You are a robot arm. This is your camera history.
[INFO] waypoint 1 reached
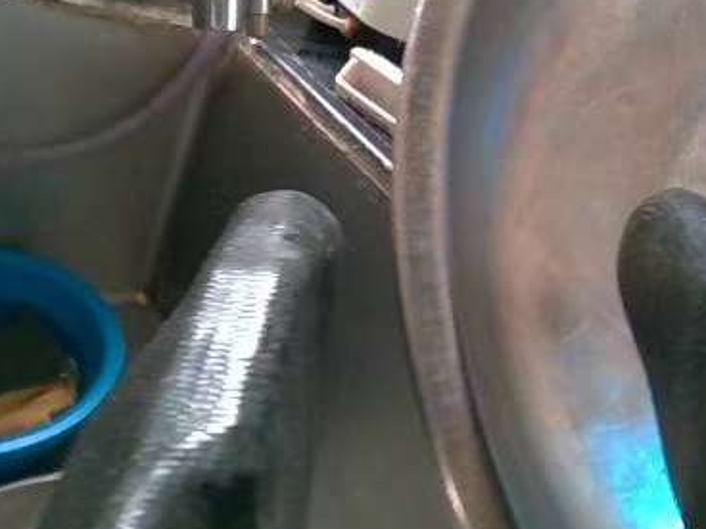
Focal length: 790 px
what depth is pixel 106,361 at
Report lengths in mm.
Approx. 454 millimetres
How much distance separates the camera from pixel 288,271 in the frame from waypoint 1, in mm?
Approx. 83 millimetres
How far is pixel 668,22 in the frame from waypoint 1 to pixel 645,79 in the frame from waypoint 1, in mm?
Approx. 15 millimetres
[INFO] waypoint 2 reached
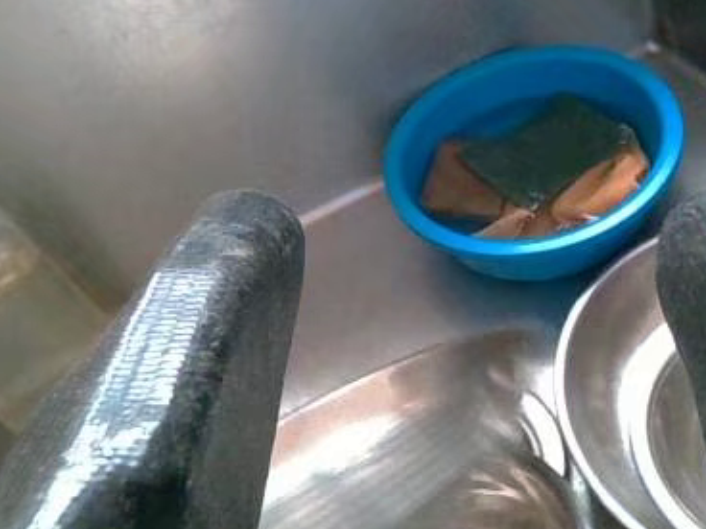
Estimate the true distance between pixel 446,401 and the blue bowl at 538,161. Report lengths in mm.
Approx. 144 millimetres
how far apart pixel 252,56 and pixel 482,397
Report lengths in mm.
Approx. 211 millimetres
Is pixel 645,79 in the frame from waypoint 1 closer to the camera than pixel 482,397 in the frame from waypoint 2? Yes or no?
Yes
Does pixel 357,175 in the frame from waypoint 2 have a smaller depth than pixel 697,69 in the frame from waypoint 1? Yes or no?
No
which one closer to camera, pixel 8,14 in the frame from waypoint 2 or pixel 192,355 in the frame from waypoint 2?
Pixel 192,355 in the frame from waypoint 2
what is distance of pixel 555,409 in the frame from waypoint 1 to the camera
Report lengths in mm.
Approx. 112 millimetres
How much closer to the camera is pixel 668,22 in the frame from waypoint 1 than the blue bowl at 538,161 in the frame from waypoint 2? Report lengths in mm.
277 millimetres
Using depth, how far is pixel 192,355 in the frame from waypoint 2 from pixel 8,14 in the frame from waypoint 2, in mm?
Approx. 345 millimetres
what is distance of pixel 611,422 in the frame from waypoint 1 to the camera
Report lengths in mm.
Approx. 114 millimetres
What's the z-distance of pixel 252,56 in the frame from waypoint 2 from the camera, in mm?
Approx. 401 millimetres
